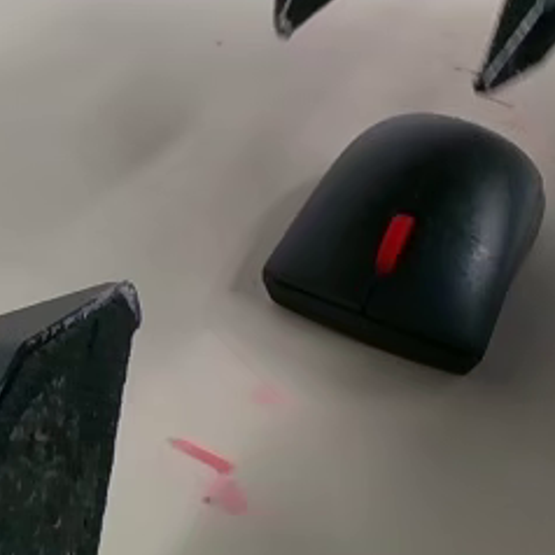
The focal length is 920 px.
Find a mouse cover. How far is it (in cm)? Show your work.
Location: (446, 169)
Edge pixels: (315, 187), (513, 275)
Apparent size = sqrt((513 - 315)^2 + (275 - 187)^2) = 217 px
True size ≈ 5.9 cm
Depth = focal length * true size / apparent size = 920 * 5.9 / 217 = 25.0 cm
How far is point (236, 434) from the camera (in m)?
0.191
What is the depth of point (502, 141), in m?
0.276
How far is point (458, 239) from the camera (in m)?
0.234
